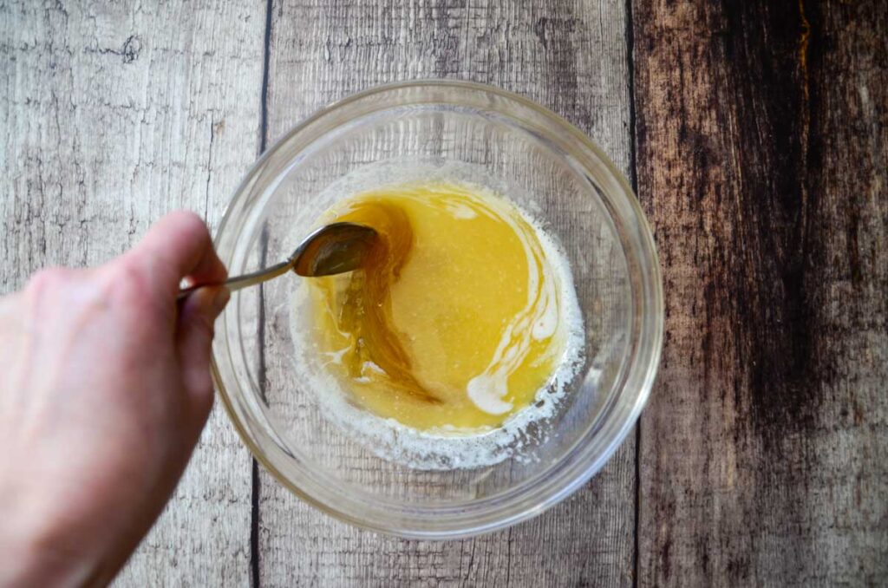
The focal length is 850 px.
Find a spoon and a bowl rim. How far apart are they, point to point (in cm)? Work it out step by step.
Spoon: pixel (312, 256), depth ≈ 35.9 cm
Bowl rim: pixel (648, 288), depth ≈ 36.9 cm
Offset across the image ≈ 14.4 cm
Depth offset = 36.9 - 35.9 = 1.0 cm
Distance = √(offset across the image² + depth offset²) = √(14.4² + 1.0²) = 14.4 cm
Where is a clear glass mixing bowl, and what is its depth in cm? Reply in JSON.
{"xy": [508, 170], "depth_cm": 39.5}
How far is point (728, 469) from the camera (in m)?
0.42
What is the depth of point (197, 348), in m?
0.30
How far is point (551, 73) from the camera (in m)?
0.42
